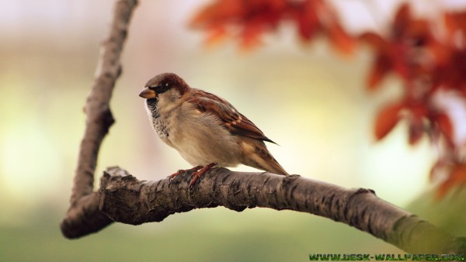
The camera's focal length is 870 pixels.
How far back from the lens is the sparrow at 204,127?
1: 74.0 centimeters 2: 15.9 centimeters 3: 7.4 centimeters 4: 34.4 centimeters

1

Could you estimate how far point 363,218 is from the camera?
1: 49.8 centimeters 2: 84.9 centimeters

1

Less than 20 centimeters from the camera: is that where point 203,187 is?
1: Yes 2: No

2

